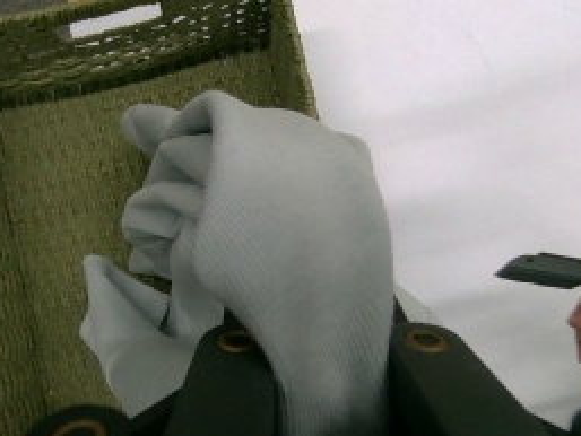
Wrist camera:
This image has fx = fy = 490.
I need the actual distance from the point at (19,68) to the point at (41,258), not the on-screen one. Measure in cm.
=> About 15.4 cm
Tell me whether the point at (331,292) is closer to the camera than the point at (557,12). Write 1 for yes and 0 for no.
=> 1
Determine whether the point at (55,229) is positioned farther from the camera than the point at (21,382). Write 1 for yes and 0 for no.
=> 1
